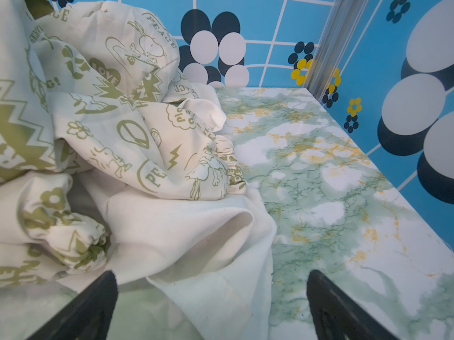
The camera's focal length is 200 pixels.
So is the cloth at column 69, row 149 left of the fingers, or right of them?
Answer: left
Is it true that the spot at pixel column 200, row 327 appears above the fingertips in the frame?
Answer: no
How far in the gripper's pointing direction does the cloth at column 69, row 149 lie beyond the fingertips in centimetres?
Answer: 5.7
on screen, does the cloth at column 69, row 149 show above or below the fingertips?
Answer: above
